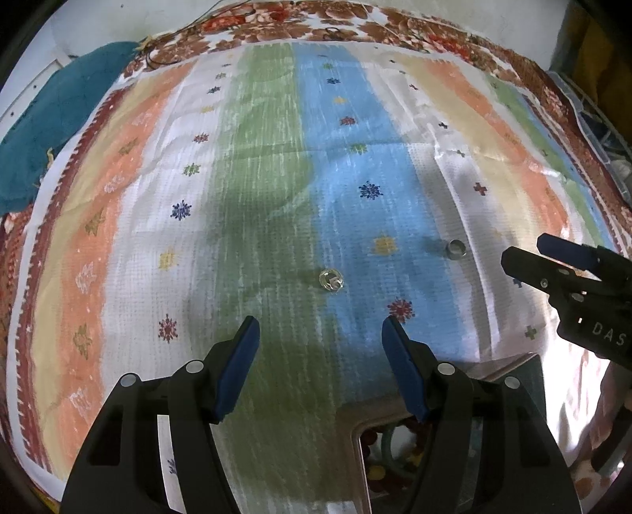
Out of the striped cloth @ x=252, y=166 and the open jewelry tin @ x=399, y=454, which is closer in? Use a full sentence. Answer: Between the striped cloth @ x=252, y=166 and the open jewelry tin @ x=399, y=454, the lens is nearest to the open jewelry tin.
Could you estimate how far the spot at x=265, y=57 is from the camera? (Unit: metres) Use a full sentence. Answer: The distance from the camera to the spot at x=265, y=57 is 0.342 meters.
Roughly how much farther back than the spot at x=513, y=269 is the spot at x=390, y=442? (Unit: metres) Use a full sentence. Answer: Seen from the camera, the spot at x=390, y=442 lies further off than the spot at x=513, y=269 by about 0.026 meters.
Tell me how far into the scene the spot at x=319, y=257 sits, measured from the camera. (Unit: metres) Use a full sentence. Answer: Looking through the camera, the spot at x=319, y=257 is about 0.199 meters away.
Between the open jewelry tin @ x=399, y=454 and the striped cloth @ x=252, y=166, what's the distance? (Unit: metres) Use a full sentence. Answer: Going straight from the open jewelry tin @ x=399, y=454 to the striped cloth @ x=252, y=166 covers 0.296 meters.
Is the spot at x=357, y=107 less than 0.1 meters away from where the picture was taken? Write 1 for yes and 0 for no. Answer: 0
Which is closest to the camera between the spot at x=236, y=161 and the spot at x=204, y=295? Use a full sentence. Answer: Of the spot at x=236, y=161 and the spot at x=204, y=295, nearest the camera position is the spot at x=204, y=295.
